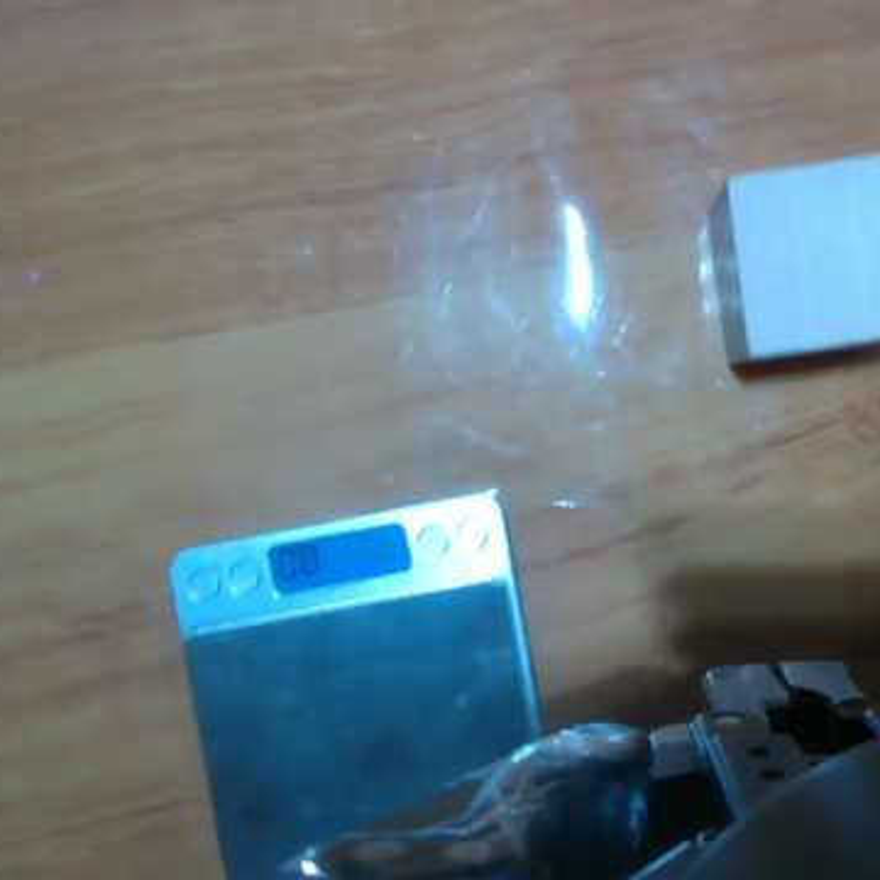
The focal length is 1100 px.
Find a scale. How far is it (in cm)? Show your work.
Location: (350, 619)
Edges: (198, 718), (529, 655)
Size in pixels = sqrt((529 - 198)**2 + (718 - 655)**2) = 337 px
Physical size ~ 10.5 cm
Distance from the camera = focal length * physical size / size in pixels = 1100 * 10.5 / 337 = 34.3 cm
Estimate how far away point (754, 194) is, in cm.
30.6
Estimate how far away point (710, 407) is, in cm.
35.7
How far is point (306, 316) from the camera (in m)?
0.358
